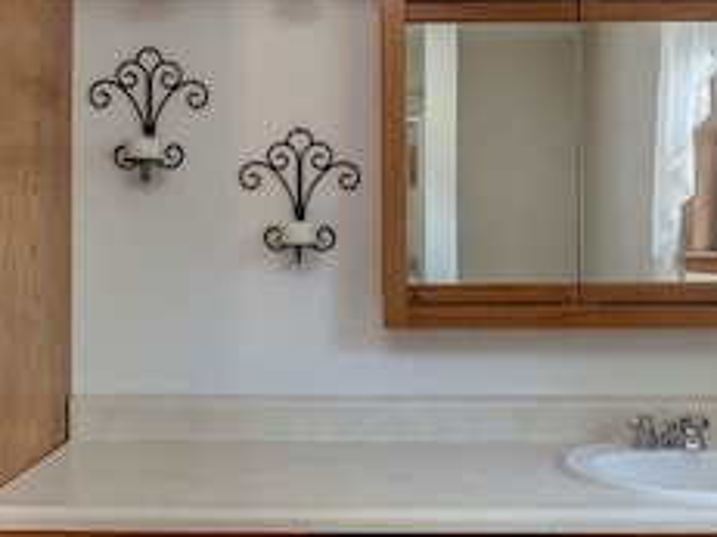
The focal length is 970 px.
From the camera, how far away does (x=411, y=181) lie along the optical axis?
7.14 ft

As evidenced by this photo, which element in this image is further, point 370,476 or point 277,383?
point 277,383

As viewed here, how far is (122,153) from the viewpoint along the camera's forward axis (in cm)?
224

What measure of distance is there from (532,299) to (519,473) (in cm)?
42

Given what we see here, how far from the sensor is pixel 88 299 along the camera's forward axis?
2.33m

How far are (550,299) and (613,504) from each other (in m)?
0.59

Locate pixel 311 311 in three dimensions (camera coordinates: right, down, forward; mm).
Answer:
(-103, 102, 2301)

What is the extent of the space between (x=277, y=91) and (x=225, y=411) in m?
0.76

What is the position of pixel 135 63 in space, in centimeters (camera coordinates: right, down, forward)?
(-51, -47, 230)

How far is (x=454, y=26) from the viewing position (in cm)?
217

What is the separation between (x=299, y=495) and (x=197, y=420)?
57cm

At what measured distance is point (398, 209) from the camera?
2.17 m

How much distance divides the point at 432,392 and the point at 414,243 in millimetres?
362

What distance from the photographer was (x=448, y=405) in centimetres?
226

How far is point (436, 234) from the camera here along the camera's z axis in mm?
2187

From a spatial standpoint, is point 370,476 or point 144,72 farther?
point 144,72

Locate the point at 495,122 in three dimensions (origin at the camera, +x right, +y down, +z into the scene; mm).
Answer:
(312, -329, 2169)

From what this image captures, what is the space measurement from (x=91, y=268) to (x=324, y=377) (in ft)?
1.96

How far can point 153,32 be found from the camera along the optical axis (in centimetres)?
231

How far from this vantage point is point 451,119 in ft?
7.14
